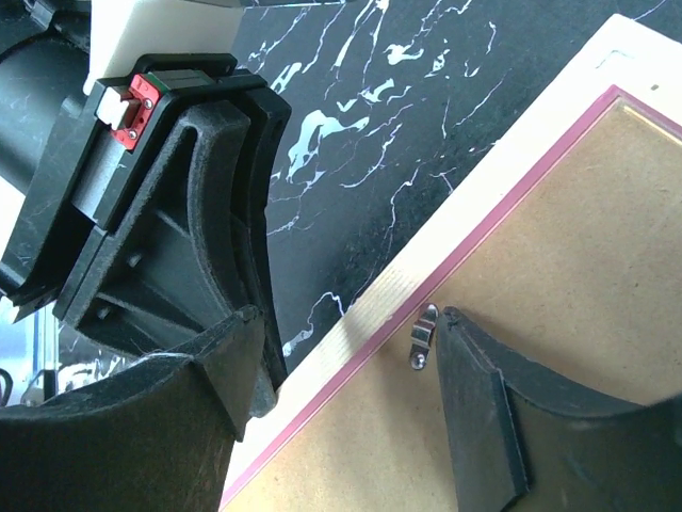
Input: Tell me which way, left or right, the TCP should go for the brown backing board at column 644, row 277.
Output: right
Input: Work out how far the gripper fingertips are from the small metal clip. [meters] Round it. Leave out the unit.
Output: 0.03
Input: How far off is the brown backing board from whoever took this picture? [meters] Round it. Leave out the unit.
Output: 0.12
